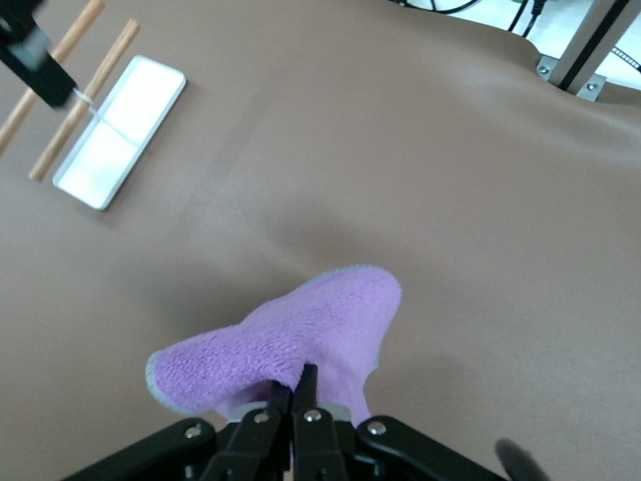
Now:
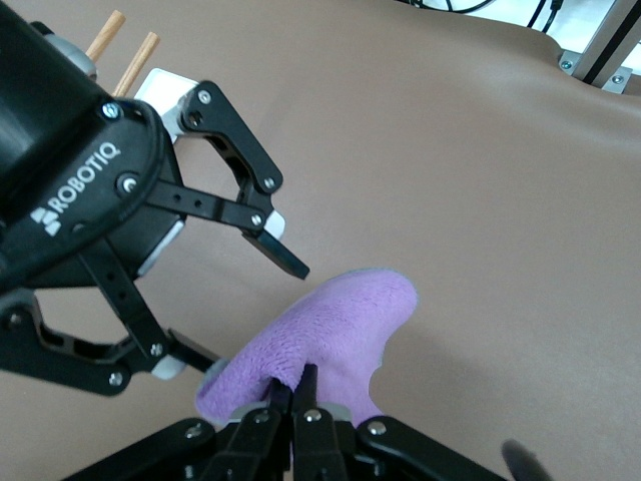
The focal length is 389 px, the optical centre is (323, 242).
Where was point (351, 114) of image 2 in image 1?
[331, 111]
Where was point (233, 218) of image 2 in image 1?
moved
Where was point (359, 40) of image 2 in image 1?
[342, 36]
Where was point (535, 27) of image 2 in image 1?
[515, 31]
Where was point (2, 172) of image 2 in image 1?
moved
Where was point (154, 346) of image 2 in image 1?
moved
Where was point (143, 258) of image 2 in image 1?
moved
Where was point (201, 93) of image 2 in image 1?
moved
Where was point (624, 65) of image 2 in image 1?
[598, 73]
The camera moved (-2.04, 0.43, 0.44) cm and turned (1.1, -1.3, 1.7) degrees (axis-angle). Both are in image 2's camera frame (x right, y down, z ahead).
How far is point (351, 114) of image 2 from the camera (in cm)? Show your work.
In image 1: (331, 111)
Lens distortion: small
With the camera's turn undone = (331, 111) rotated by (-1.1, 1.3, -1.7) degrees = (336, 119)
Parallax in x = 336 - 351 = -15 px
Pixels from centre = 336 - 323 = 13 px
Depth = (focal length * move right - pixels from centre * move ahead) / parallax = (389 * (-2.04) - 13 * 0.44) / (-15) = (-793.56 - 5.72) / (-15) = -799.28 / (-15) = 53.3 cm
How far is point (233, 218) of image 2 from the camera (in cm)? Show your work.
In image 1: it moved, so can't triangulate
Depth by eye ≈ 17.5 cm
